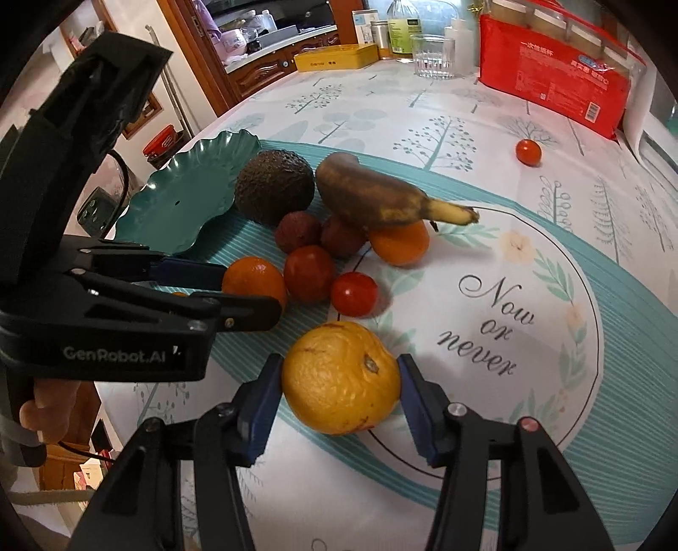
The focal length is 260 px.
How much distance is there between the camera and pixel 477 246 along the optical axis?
0.17 metres

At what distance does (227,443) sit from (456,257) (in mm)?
167

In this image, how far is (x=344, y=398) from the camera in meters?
0.09

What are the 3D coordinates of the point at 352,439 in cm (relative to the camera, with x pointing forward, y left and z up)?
(12.8, -0.7, -8.3)

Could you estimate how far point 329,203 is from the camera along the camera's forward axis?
14.2 centimetres

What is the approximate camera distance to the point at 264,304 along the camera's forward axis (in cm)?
12.9

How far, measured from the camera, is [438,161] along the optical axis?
0.21 metres

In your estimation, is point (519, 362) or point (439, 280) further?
point (439, 280)

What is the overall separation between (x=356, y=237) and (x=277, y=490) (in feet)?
0.55

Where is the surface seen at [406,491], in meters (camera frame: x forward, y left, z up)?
(0.108, -0.036, -0.109)

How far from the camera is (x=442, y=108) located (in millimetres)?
262

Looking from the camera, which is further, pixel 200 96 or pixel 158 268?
pixel 200 96

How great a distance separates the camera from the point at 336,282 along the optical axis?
0.15m

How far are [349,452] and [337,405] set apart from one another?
5.8cm

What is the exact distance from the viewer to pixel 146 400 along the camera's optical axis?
161 mm

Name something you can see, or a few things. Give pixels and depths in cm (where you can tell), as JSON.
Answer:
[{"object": "red package", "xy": [551, 68]}, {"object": "yellow box", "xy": [335, 57]}, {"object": "glass", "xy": [432, 55]}, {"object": "big yellow-orange citrus", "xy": [341, 377], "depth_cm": 9.4}]

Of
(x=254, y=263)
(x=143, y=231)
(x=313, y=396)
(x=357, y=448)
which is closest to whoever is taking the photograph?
(x=313, y=396)

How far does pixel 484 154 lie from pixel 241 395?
0.28m
